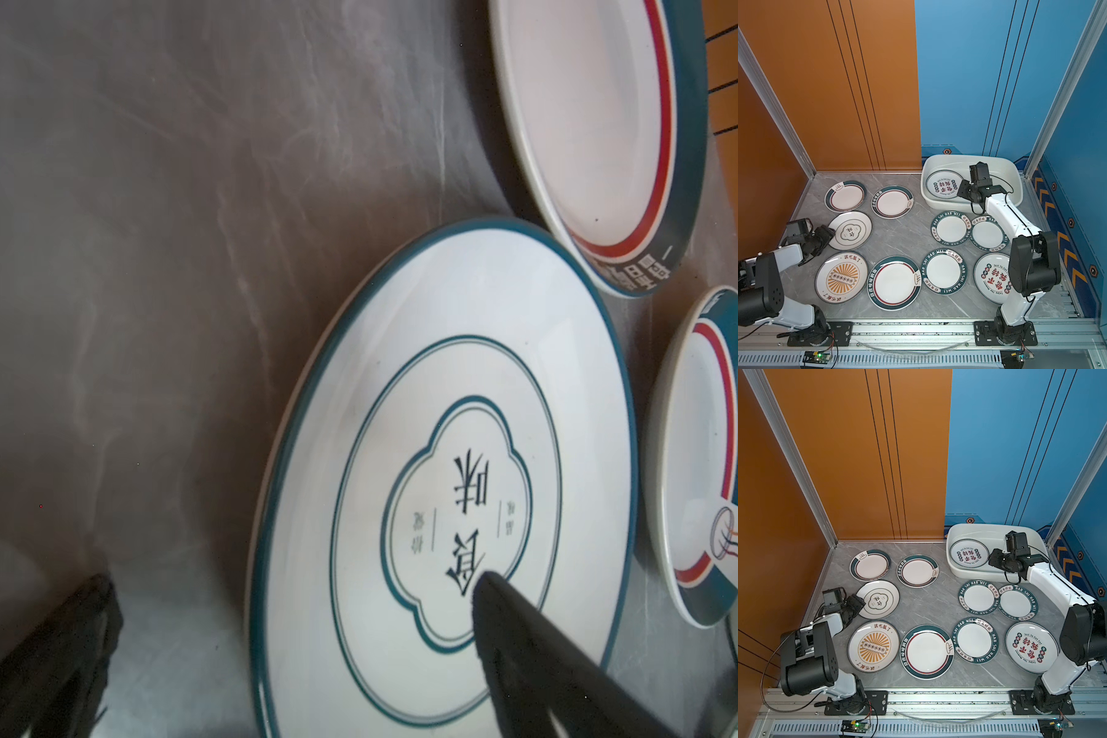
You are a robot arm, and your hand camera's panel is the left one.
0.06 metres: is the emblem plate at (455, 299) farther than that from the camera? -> Yes.
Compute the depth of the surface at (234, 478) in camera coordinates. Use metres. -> Roughly 0.111 metres.
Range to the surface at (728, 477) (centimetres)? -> Roughly 37.2 centimetres from the viewpoint.
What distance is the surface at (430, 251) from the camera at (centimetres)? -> Its depth is about 12.6 centimetres.
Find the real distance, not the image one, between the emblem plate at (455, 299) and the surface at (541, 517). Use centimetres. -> I get 11.3 centimetres.
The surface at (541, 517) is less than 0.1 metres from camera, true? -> No.
